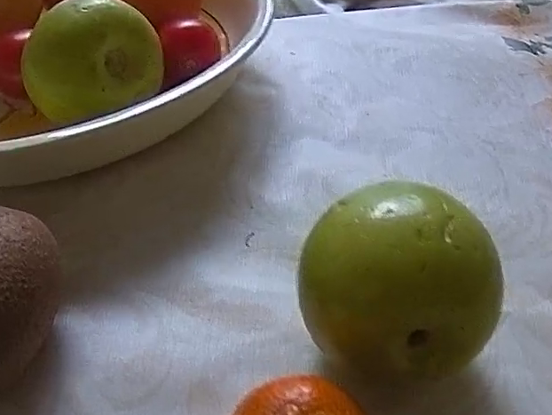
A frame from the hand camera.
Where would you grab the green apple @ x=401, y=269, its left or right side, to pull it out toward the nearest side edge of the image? Right.
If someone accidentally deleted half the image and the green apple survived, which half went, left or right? Left.
